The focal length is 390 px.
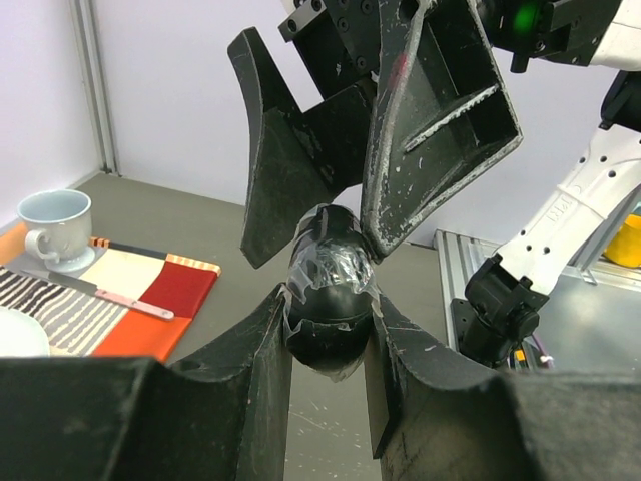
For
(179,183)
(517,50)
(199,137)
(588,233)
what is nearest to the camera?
(517,50)

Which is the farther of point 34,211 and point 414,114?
point 34,211

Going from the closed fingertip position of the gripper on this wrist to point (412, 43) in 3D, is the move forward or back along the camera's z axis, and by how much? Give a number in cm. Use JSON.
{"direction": "back", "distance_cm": 2.4}

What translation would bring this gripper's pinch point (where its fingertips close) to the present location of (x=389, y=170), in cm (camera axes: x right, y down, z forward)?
(1.9, -4.2, -2.4)

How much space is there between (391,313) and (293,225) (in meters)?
0.108

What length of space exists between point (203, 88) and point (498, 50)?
0.521 m

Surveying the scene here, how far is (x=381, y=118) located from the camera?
0.419ft

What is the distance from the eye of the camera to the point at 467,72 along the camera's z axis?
14.7 cm

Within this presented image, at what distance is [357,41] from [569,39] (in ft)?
0.480

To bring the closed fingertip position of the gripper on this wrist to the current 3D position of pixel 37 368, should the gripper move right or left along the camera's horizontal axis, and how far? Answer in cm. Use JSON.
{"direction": "left", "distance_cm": 2.6}

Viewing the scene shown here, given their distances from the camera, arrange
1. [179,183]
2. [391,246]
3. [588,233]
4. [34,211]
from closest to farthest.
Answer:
[391,246]
[588,233]
[34,211]
[179,183]

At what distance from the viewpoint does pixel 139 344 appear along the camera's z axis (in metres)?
0.480

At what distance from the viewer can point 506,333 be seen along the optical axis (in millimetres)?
484

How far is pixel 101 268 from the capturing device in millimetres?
573

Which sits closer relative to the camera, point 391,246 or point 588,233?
point 391,246

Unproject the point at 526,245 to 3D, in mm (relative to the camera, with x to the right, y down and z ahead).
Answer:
(240, 5, 465)

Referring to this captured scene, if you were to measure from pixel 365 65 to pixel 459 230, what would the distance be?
69.7 cm

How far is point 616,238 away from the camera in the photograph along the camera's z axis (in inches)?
31.58

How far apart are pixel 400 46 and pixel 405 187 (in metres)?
0.046

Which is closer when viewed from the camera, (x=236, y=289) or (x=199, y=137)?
(x=236, y=289)

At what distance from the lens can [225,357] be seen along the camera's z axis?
0.245 ft

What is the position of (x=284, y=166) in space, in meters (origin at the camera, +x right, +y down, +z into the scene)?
(-0.021, -0.038, 0.203)

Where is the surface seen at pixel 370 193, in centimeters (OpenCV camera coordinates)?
(1.4, -1.5, 12.3)

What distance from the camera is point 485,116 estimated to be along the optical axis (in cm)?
15.1

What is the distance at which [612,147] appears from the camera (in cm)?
41.4

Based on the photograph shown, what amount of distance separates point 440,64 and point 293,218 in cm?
9.9

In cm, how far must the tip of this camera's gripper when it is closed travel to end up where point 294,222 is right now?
6.4
